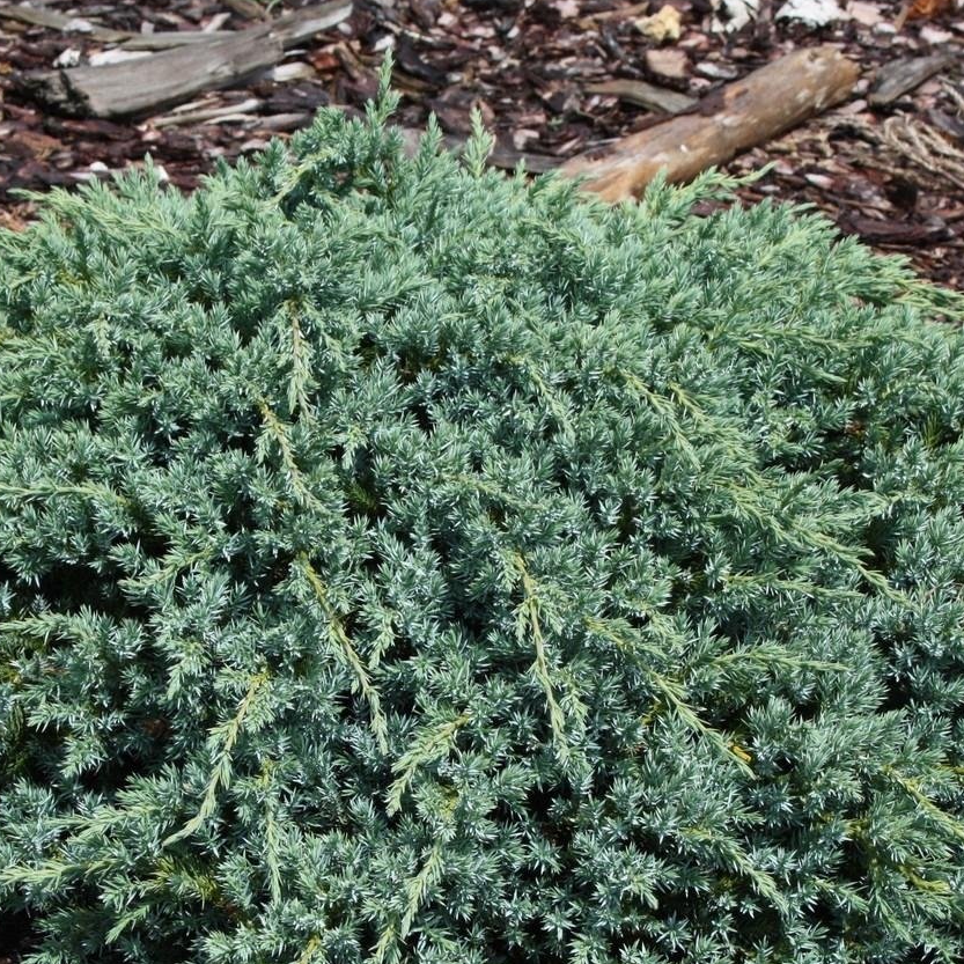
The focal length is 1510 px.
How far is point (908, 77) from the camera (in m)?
6.066
